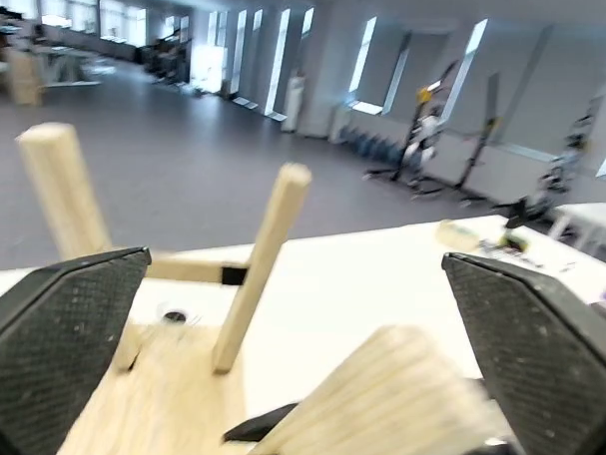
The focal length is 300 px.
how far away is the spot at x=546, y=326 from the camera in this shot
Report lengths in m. 0.056 m.
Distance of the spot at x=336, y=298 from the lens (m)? 0.499 m.
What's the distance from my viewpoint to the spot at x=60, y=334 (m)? 0.061 m.
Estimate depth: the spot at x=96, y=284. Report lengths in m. 0.073 m.
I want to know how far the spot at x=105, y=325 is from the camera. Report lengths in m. 0.076 m.
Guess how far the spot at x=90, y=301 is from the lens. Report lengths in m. 0.071 m.
